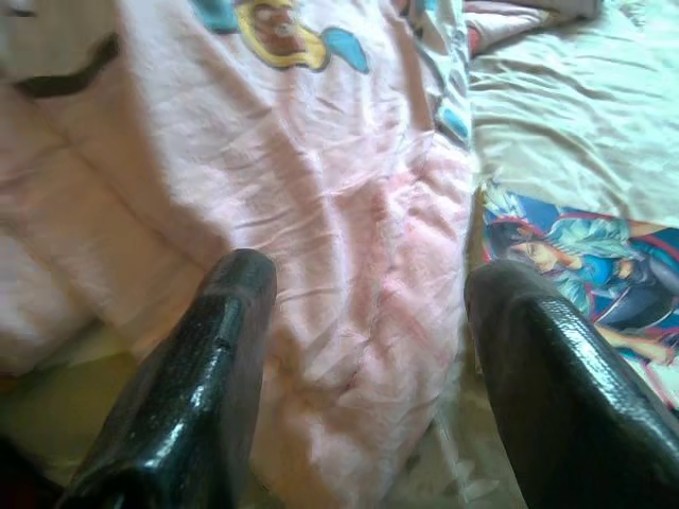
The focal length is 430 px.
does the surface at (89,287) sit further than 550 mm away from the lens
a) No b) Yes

a

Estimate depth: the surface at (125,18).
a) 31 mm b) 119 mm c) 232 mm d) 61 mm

c

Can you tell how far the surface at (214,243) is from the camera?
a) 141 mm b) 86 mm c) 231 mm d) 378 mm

c

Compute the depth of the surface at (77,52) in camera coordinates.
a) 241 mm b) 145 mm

a

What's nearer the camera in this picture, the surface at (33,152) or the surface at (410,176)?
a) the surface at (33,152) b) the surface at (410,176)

a

